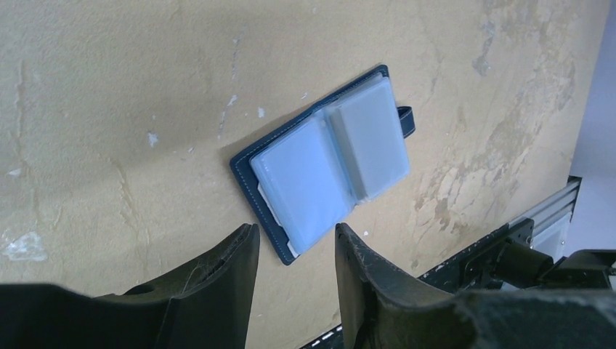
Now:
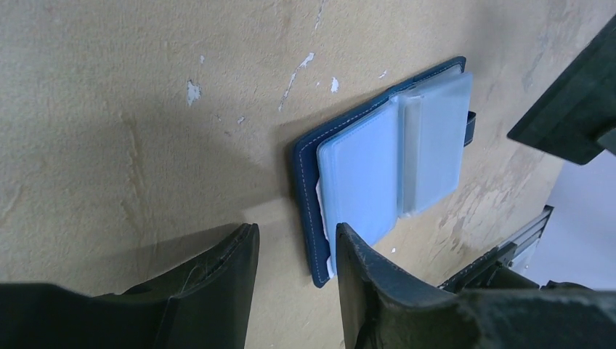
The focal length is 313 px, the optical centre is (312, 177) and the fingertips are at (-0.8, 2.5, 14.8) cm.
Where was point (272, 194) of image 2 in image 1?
[228, 196]
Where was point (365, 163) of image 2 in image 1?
[299, 165]
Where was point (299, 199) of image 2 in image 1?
[248, 198]
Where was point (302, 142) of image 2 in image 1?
[237, 157]
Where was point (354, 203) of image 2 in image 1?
[300, 196]
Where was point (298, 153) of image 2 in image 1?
[234, 165]
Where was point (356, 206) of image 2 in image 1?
[303, 198]
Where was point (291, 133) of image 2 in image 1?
[232, 152]
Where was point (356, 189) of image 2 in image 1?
[296, 185]
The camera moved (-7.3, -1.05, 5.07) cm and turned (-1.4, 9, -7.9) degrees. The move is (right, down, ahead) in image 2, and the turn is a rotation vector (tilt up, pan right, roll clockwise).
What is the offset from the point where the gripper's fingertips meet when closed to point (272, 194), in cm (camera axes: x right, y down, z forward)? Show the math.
Same point in image 1: (228, 196)
Lens distortion: small
Without the rotation = (228, 196) rotated by (1.4, -9, 7.9) degrees = (171, 173)
Parallax in x = 171 - 272 = -101 px
Pixels from centre = 171 - 312 = -141 px
Depth = (focal length * move right - pixels from centre * move ahead) / parallax = (313 * (-7.3) - (-141) * 5.07) / (-101) = (-2284.9 - (-714.87)) / (-101) = -1570.03 / (-101) = 15.5 cm
Right of the camera = (x - centre x) * depth / focal length = (272 - 312) * 15.5 / 313 = -2.0 cm
Down from the camera = (y - centre y) * depth / focal length = (194 - 177) * 15.5 / 313 = 0.8 cm
Offset = (right, down, depth) - fingertips = (-2.0, 0.8, 15.5) - (-0.8, 2.5, 14.8) = (-1.2, -1.7, 0.7) cm
Between the fingers? no
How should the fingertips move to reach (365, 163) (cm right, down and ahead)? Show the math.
Same point in image 1: (299, 165)
Lens distortion: small
Without the rotation = (299, 165) rotated by (1.4, -9, 7.9) degrees = (251, 152)
Parallax in x = 251 - 365 = -114 px
Pixels from centre = 251 - 312 = -61 px
Depth = (focal length * move right - pixels from centre * move ahead) / parallax = (313 * (-7.3) - (-61) * 5.07) / (-114) = (-2284.9 - (-309.27)) / (-114) = -1975.63 / (-114) = 17.3 cm
Right of the camera = (x - centre x) * depth / focal length = (365 - 312) * 17.3 / 313 = 2.9 cm
Down from the camera = (y - centre y) * depth / focal length = (163 - 177) * 17.3 / 313 = -0.8 cm
Offset = (right, down, depth) - fingertips = (2.9, -0.8, 17.3) - (-0.8, 2.5, 14.8) = (3.7, -3.3, 2.5) cm
Between the fingers? no
